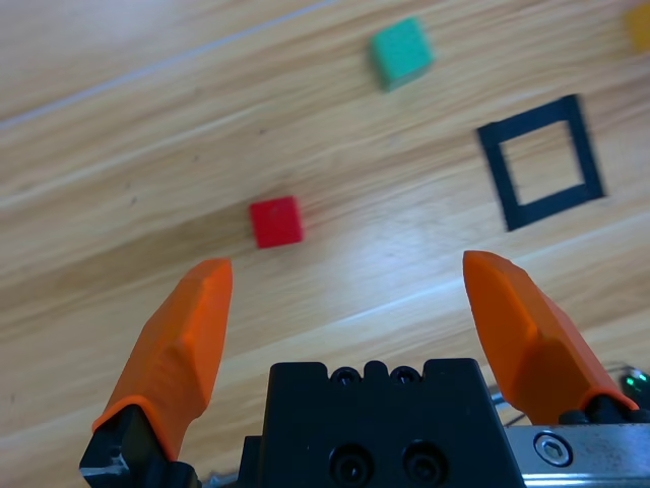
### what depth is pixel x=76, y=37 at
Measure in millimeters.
366 millimeters, roughly.

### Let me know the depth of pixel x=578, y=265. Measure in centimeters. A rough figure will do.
Roughly 38 centimeters from the viewpoint.

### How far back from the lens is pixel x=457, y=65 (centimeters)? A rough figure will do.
Depth: 37 centimeters.

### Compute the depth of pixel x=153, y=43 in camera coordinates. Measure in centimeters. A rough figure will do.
It's roughly 37 centimeters from the lens.

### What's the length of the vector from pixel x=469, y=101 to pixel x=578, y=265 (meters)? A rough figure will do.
My estimate is 0.19 meters.

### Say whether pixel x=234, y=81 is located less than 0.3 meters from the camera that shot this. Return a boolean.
false

